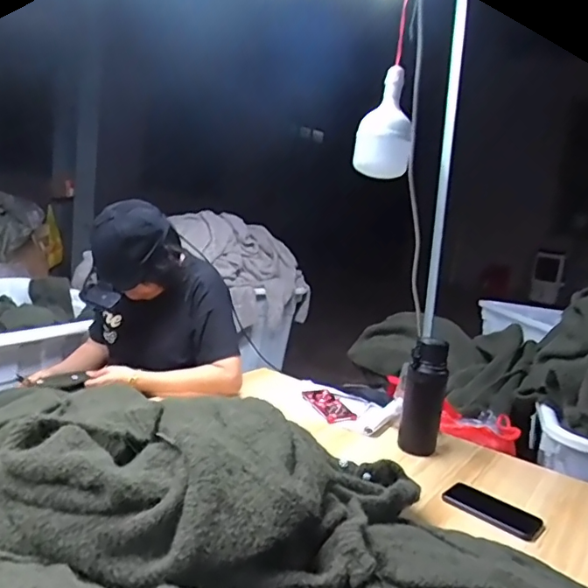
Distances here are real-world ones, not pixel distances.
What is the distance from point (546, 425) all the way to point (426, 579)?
0.65m

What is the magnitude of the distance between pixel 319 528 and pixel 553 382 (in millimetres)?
770

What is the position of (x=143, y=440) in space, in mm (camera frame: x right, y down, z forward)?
(-199, 195, 697)

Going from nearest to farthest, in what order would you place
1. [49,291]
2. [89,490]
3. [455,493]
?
[89,490]
[455,493]
[49,291]

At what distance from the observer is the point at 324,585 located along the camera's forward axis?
0.60 metres

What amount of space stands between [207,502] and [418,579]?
0.933 feet

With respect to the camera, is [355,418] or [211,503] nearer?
[211,503]

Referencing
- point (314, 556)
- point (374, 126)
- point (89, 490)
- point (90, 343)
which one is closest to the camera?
point (89, 490)

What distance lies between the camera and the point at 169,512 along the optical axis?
57.8 cm

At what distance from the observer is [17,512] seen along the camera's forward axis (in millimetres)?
577

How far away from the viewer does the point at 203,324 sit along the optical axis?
4.267ft

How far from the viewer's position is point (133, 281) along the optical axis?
1168 mm

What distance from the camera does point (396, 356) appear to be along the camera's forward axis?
1703 millimetres

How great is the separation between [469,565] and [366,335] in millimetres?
1094

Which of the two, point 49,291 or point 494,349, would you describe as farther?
point 49,291

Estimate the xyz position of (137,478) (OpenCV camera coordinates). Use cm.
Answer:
(-17.7, 20.8, 59.4)

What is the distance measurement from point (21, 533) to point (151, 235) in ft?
2.45

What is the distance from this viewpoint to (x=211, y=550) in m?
0.57

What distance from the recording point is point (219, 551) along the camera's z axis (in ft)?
1.87

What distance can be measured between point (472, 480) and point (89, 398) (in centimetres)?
68.5

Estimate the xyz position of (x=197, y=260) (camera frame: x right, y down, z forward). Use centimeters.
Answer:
(-25.2, -8.8, 136.7)

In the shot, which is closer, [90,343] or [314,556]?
[314,556]

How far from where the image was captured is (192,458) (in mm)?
629
